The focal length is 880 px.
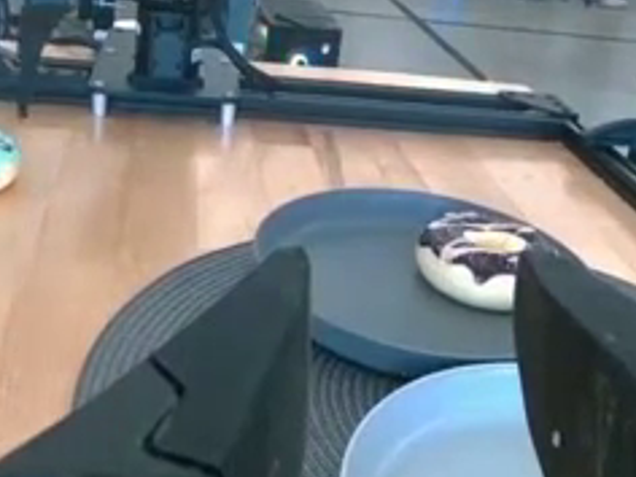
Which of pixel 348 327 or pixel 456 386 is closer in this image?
pixel 456 386

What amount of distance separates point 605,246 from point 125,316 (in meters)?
0.329

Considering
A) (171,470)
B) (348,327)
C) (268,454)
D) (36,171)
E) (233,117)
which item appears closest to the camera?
(171,470)

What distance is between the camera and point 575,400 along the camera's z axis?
8.6cm

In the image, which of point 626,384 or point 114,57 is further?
point 114,57

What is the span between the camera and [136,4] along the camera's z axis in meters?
0.716

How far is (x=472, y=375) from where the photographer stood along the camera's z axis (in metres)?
0.398

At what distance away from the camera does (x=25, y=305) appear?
44.6 cm

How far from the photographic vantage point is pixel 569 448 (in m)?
0.088

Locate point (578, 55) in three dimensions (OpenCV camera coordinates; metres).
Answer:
(1.056, -0.746, 3.496)

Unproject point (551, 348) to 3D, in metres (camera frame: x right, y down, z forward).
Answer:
(0.024, 0.011, 0.092)

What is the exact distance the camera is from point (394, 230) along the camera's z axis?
1.843ft

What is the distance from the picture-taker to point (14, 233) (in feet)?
1.686

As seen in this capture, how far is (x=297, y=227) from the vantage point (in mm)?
544

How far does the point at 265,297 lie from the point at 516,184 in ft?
2.003

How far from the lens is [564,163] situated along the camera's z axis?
2.421 feet

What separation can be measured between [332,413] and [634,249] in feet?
0.972

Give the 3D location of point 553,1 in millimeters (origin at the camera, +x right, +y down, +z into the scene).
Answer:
(1171, -1178, 4255)

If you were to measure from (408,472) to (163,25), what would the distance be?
0.473m

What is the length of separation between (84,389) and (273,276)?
0.314m

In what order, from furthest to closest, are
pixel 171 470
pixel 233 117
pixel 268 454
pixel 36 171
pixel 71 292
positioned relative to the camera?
pixel 233 117 > pixel 36 171 > pixel 71 292 > pixel 268 454 > pixel 171 470

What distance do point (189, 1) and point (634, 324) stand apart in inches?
26.38

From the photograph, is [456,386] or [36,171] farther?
[36,171]
